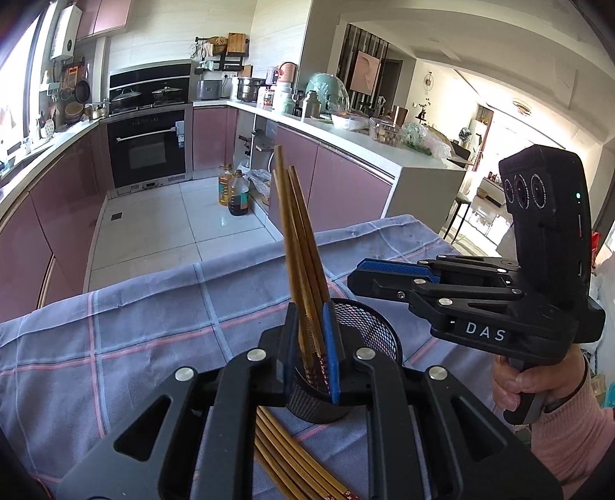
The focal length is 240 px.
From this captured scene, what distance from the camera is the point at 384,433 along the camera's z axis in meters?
0.04

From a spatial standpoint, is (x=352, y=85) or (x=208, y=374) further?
(x=352, y=85)

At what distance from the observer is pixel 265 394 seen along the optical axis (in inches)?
2.51

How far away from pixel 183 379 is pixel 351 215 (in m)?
0.86

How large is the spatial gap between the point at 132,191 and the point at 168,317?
224.9 cm

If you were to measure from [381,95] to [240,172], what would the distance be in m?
3.25

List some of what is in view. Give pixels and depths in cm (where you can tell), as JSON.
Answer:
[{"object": "black mesh cup", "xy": [370, 326]}, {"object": "pink cabinets", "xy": [346, 184], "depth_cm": 86.4}, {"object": "blue checked cloth", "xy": [134, 326], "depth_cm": 21.1}, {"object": "tiled kitchen floor", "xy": [153, 230], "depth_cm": 143.6}]

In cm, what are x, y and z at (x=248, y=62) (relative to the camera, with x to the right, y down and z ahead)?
(-68.5, -205.3, 195.2)

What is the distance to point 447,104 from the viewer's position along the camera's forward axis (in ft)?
12.72

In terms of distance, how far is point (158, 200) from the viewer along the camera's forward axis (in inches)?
68.31

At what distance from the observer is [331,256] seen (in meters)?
0.37

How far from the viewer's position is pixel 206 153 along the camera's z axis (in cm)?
200.2

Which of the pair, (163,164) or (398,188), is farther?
(163,164)

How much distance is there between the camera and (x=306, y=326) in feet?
0.43

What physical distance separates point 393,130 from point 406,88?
386.6 cm

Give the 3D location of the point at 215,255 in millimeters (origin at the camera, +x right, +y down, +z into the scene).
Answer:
(-577, 43, 1373)

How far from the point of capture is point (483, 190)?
3576 mm

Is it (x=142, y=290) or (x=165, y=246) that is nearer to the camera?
(x=142, y=290)
